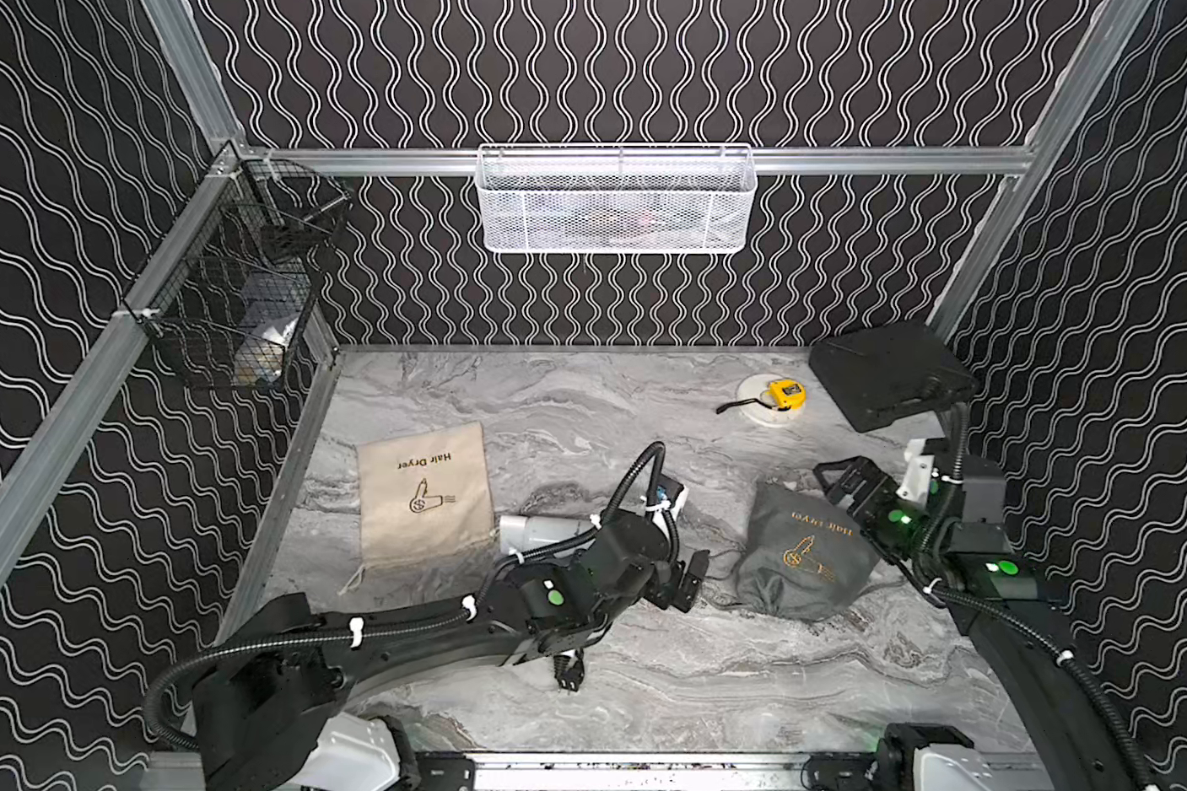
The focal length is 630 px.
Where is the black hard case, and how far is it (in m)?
(868, 375), 1.132 m
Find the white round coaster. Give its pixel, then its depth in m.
(755, 386), 1.168 m
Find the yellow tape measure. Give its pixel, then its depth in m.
(789, 394), 1.126 m
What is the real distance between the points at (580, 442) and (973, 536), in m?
0.630
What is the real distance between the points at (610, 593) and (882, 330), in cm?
88.5
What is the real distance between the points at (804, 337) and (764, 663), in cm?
66.0
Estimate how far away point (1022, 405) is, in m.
0.982
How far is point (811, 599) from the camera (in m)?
0.839
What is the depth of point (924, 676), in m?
0.846
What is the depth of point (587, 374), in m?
1.194
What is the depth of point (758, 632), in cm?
88.0
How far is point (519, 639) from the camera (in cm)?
54.2
